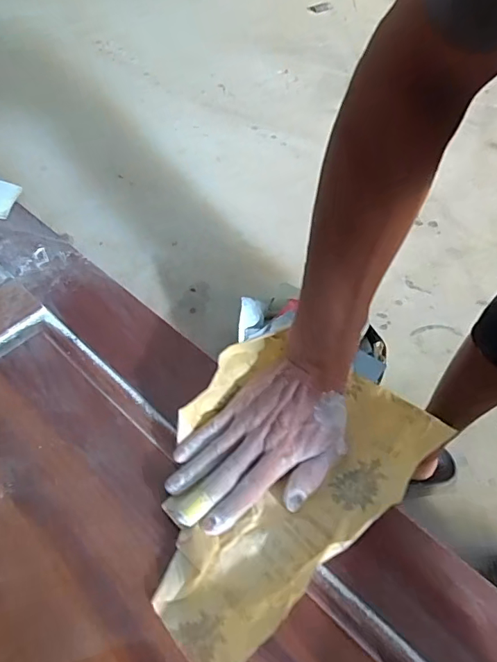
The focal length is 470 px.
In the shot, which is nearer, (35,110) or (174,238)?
(174,238)

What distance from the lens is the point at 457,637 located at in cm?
35.2

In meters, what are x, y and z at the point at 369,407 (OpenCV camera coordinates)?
(0.110, 0.071, 0.439)

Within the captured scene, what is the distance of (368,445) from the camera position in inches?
16.57

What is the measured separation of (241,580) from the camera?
355mm

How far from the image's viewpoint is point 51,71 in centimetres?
155.9

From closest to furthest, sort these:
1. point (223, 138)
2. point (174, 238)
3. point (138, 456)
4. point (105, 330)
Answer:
1. point (138, 456)
2. point (105, 330)
3. point (174, 238)
4. point (223, 138)

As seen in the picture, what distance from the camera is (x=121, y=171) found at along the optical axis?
1283mm

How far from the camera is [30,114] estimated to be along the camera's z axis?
56.04 inches

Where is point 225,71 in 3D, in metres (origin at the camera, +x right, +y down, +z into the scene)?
(-0.083, -0.892, 1.622)

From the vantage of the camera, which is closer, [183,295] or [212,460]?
[212,460]

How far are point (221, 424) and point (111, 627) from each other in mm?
174

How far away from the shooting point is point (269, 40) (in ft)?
5.739

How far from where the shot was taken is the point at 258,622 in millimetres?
325

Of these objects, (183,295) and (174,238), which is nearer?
(183,295)

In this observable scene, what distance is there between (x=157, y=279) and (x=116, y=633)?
2.694 feet

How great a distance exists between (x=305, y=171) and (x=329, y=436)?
3.440 ft

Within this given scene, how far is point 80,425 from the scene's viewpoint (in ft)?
1.365

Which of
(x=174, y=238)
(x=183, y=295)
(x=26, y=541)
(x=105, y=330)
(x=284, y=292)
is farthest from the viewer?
(x=174, y=238)

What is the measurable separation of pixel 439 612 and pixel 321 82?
1650 millimetres

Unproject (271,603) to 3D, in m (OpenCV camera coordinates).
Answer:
(0.016, 0.199, 0.338)

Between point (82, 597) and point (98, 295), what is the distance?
0.296 meters

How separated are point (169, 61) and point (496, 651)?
1894 mm
